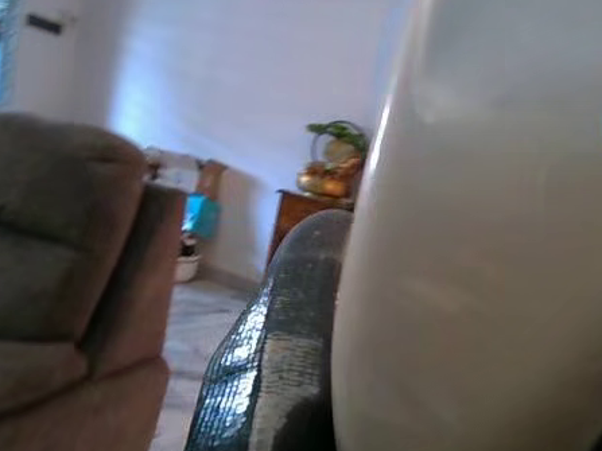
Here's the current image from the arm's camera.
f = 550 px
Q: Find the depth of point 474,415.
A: roughly 70 millimeters
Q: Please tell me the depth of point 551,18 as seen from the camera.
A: roughly 54 millimeters
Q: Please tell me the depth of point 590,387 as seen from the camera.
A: roughly 68 millimeters
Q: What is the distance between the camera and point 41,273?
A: roughly 960 millimeters
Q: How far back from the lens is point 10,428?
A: roughly 889 millimeters
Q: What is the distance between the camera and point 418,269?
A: roughly 69 millimeters
